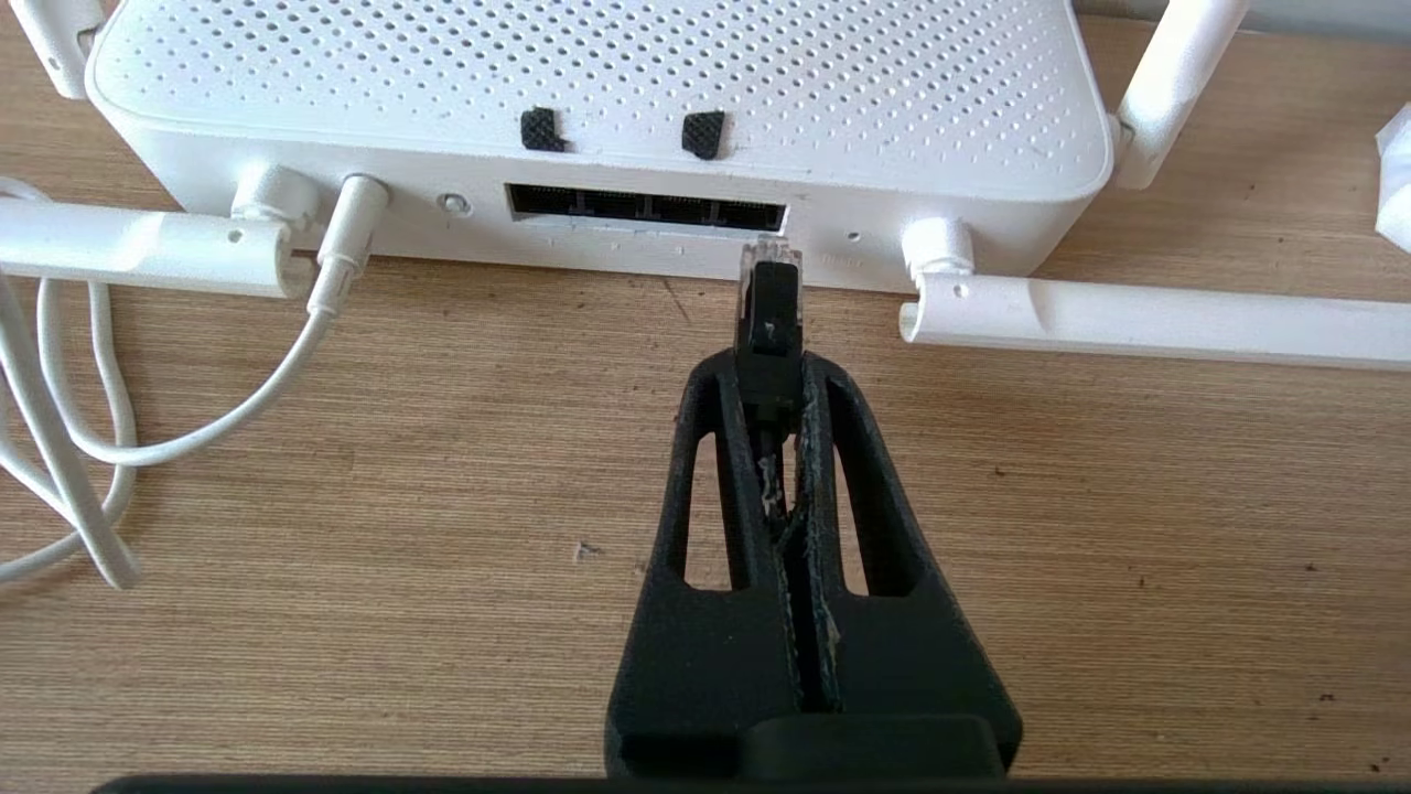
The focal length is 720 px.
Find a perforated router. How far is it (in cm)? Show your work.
Location: (913, 108)
Opposite edges: (131, 145), (1111, 145)
Apparent size = 1111 - 131 = 980 px
Real size: about 20.3 cm
Depth = focal length * real size / apparent size = 720 * 20.3 / 980 = 14.9 cm
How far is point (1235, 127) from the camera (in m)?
0.215
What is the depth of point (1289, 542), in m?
0.155
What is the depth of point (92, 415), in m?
0.145
